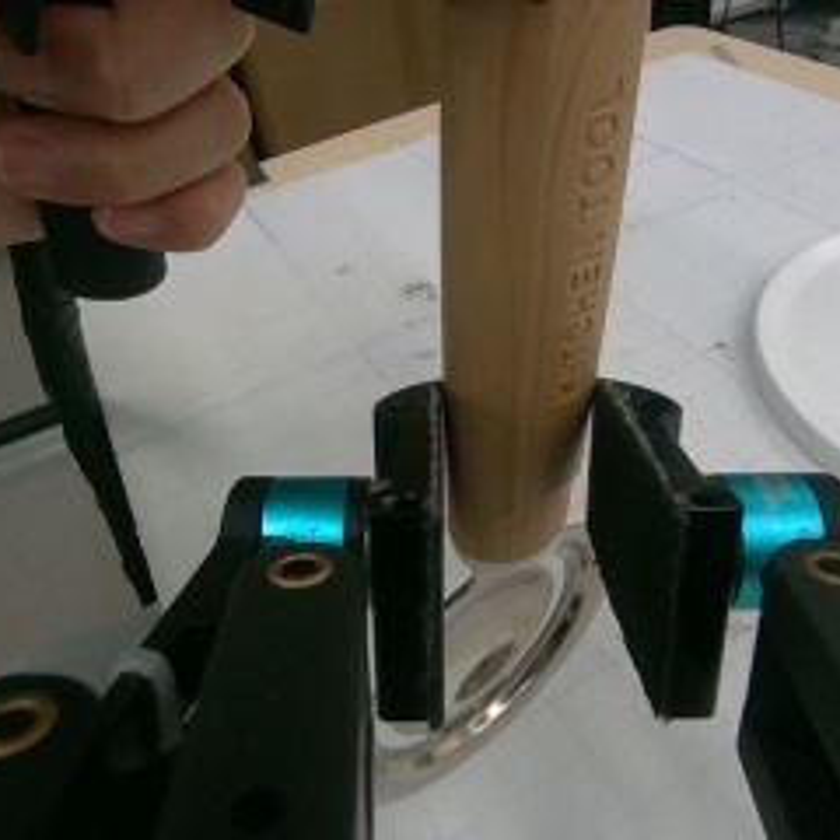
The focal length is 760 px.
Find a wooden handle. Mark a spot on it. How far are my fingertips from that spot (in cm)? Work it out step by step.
Where the fingertips would meet: pixel (500, 463), depth ≈ 11.2 cm
Wooden handle: pixel (540, 75), depth ≈ 7.6 cm
Ahead = object depth − fingertip depth = 7.6 − 11.2 = -3.6 cm
Right of the fingertips ≈ 0.1 cm
Down from the fingertips ≈ -4.1 cm
Straight-line distance = √(ahead² + right² + down²) = √((-3.6)² + 0.1² + (-4.1)²) = 5.5 cm
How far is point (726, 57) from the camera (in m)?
0.64
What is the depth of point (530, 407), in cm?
10.2
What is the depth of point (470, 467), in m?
0.12
